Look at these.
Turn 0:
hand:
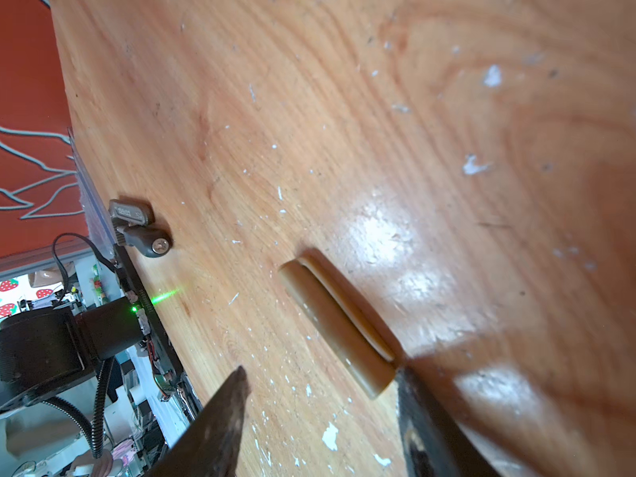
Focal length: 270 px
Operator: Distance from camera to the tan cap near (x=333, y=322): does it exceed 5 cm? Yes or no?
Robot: yes
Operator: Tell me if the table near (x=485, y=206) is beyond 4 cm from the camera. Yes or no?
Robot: yes
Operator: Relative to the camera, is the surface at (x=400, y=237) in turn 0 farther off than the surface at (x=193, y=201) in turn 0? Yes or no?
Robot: no
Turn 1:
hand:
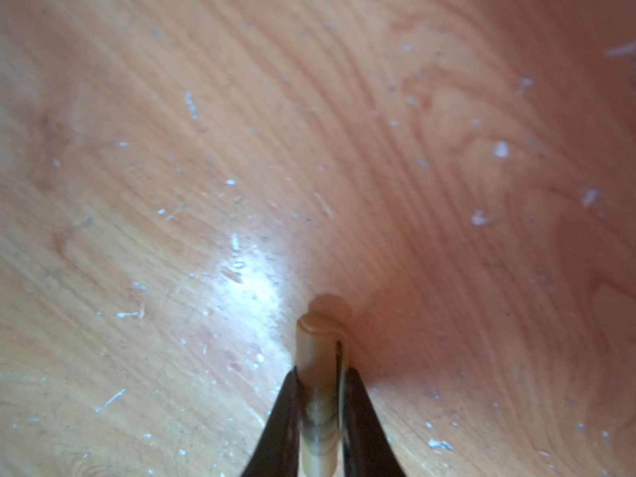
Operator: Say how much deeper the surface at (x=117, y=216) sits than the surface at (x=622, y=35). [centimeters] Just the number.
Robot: 3.0
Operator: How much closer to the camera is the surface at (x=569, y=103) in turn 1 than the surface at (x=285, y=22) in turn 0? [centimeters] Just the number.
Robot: 2.3
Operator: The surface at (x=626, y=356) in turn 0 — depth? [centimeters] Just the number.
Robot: 5.5
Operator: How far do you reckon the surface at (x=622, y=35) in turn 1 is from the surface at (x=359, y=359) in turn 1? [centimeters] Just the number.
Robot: 10.9
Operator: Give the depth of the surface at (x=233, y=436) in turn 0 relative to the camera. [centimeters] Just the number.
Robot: 8.5
